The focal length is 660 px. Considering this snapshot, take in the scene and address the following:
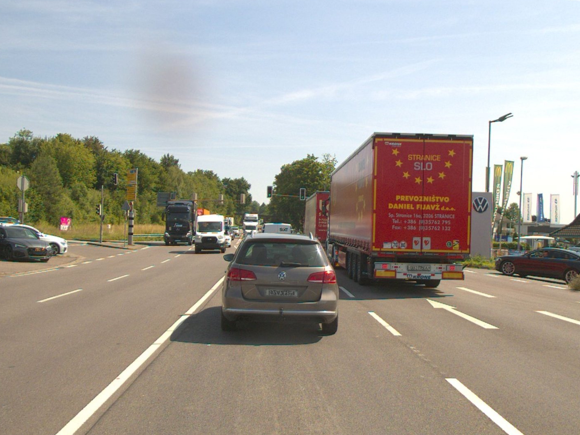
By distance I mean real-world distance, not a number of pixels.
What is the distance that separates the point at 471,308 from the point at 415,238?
133 inches

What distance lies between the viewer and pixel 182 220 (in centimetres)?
6005

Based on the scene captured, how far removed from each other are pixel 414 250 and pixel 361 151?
4.19 meters

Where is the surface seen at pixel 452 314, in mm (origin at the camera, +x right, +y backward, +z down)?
(3103, -12635, 1773)

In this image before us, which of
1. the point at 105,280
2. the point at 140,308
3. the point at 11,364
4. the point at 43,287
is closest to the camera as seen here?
the point at 11,364

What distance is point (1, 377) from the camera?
6.83 meters

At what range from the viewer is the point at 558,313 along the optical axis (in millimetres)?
13254

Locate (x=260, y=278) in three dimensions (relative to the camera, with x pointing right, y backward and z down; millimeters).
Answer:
(-397, -9020, 798)

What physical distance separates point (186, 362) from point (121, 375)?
2.60ft

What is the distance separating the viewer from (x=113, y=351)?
324 inches

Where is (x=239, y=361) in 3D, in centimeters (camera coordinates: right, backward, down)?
(-59, -766, 159)

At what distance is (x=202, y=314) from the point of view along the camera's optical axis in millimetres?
11736

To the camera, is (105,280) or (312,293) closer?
(312,293)

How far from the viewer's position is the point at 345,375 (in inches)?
278

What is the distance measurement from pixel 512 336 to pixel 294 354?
12.4 feet

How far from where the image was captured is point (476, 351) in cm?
869

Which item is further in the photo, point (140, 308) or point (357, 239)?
point (357, 239)

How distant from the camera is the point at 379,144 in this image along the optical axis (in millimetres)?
16840

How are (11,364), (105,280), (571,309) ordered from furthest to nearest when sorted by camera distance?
(105,280)
(571,309)
(11,364)

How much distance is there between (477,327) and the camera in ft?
36.0

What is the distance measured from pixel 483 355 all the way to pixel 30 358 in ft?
18.4

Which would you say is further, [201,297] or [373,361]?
[201,297]

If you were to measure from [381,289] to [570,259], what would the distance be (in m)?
12.7
